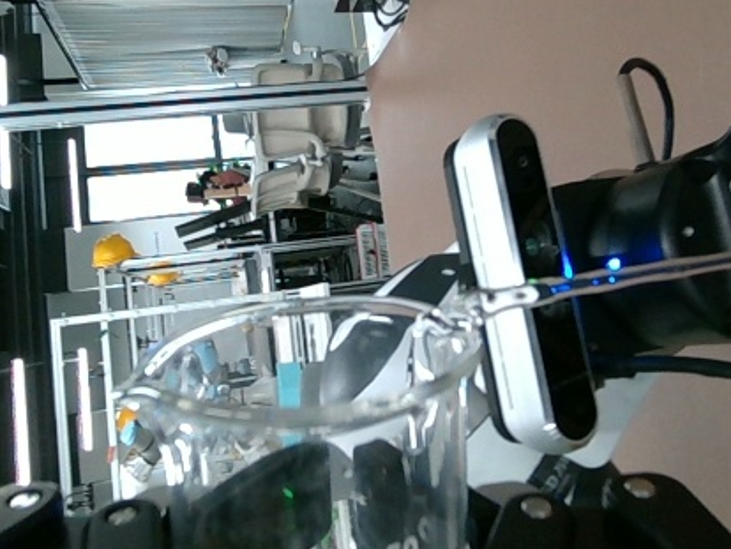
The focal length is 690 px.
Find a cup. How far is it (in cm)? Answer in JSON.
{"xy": [308, 419], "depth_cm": 9.7}
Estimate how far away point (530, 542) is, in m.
0.101
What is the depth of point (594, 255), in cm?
21.2
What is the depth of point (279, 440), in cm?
9.5
